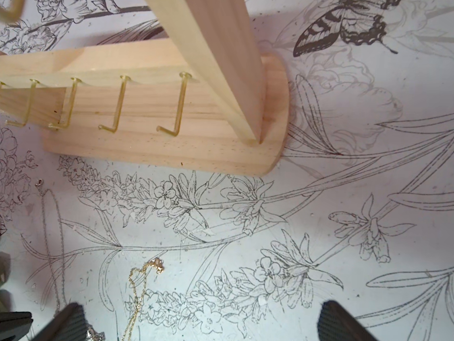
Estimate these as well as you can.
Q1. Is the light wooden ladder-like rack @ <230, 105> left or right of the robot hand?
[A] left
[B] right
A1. [B] right

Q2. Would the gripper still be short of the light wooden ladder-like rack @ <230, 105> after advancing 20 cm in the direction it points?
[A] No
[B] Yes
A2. [A] No

